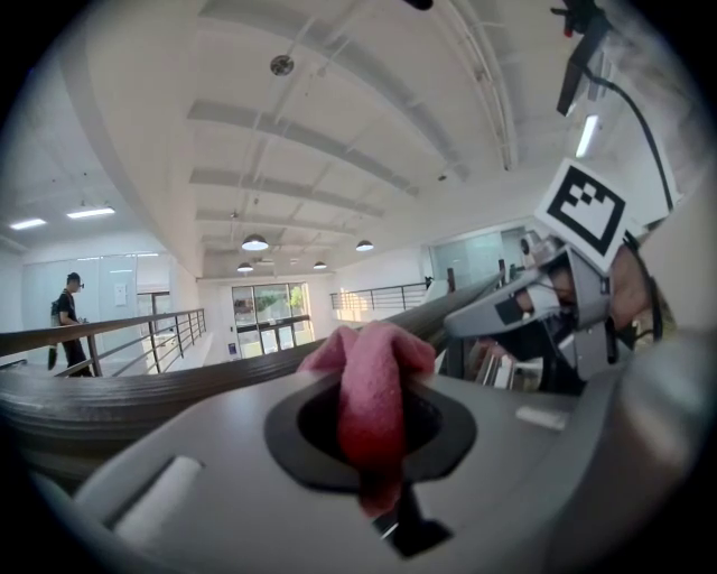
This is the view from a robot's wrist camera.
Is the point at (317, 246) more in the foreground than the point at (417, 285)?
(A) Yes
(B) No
B

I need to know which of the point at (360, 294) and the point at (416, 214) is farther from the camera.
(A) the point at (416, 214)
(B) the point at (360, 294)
B

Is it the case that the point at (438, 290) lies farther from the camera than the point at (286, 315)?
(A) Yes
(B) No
B

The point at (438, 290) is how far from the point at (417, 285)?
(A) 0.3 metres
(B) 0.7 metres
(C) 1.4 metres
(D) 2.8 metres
C

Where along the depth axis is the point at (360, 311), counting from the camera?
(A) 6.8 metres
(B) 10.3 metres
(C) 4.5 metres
A

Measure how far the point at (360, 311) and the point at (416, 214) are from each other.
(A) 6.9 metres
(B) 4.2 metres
B

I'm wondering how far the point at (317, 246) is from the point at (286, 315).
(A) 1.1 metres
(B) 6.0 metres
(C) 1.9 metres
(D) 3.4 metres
D

